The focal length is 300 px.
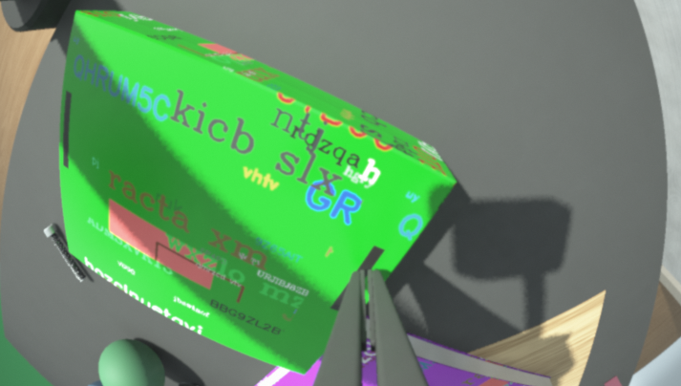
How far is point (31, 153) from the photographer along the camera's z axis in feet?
0.471

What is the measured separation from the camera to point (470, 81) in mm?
110

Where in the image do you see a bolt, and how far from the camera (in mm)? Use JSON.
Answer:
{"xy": [64, 251], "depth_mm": 173}

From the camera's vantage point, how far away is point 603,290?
0.525 feet

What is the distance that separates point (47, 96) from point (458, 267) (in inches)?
10.91

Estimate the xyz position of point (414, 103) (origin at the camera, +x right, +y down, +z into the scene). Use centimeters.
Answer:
(3.0, -3.6, 11.7)

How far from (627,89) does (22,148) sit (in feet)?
1.331

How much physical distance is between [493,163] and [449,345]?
135mm

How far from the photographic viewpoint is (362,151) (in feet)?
0.293

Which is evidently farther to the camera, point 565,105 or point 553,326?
point 553,326

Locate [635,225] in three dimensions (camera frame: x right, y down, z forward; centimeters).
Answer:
(19.9, 2.4, 13.3)

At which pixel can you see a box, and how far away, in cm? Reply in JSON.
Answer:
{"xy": [230, 186], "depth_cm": 9.8}

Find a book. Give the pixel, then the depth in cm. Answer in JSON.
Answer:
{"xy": [442, 371], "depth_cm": 17.1}

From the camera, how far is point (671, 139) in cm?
26.9

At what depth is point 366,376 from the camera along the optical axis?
0.177 m

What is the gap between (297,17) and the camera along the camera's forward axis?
105 millimetres

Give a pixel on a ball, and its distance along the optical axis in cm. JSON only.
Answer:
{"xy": [132, 373], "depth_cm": 18.0}

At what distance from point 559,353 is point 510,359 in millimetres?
57

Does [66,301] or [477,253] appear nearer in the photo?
[477,253]

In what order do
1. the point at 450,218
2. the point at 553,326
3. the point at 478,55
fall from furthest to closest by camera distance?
1. the point at 553,326
2. the point at 450,218
3. the point at 478,55

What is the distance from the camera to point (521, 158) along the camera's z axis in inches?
4.83
